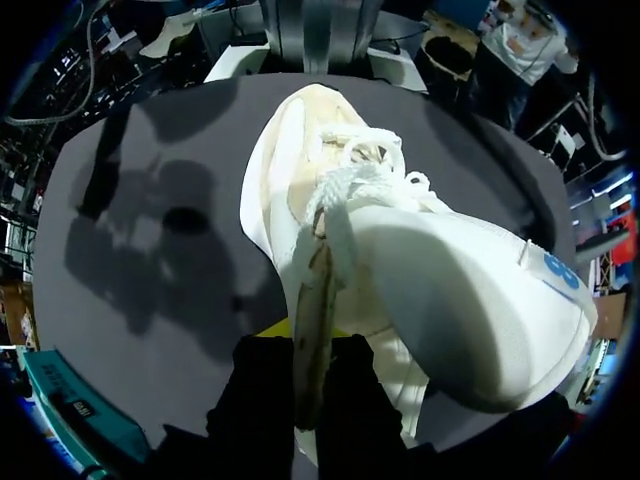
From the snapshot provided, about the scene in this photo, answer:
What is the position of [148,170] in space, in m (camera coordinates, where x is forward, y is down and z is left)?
(0.228, -0.101, 0.241)

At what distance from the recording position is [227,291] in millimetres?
202

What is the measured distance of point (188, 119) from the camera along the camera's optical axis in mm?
245

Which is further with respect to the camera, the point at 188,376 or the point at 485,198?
the point at 485,198

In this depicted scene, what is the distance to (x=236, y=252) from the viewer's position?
21.0cm

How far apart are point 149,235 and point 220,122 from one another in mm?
180

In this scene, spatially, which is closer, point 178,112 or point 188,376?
point 188,376

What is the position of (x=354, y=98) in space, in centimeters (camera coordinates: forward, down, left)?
(25.5, -20.5, -6.0)

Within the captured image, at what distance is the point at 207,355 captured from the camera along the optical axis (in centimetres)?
18.7

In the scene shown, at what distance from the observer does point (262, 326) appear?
19.6 cm

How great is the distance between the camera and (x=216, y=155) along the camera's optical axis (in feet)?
0.76

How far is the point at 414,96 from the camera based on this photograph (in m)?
0.26

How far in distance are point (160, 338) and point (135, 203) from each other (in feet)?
0.61

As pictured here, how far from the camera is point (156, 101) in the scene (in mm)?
260

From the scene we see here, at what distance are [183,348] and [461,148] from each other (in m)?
0.47

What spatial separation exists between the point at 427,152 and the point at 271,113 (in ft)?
0.71

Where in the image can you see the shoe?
[399, 271]

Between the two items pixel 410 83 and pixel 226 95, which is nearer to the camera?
pixel 226 95
